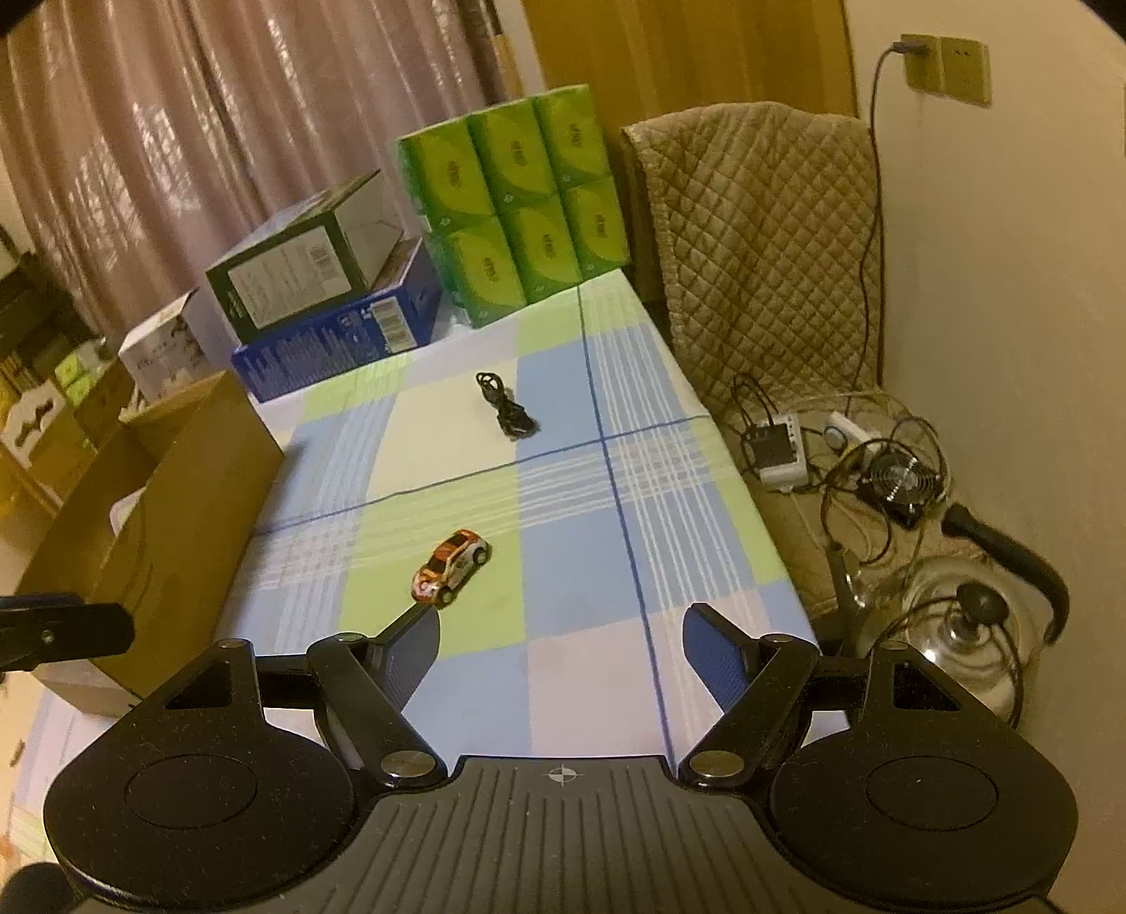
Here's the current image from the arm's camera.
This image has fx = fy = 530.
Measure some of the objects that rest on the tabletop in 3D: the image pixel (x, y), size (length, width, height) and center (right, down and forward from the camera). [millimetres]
1. orange toy car: [437, 583], [63, 23, 22], [-80, 79, 361] mm

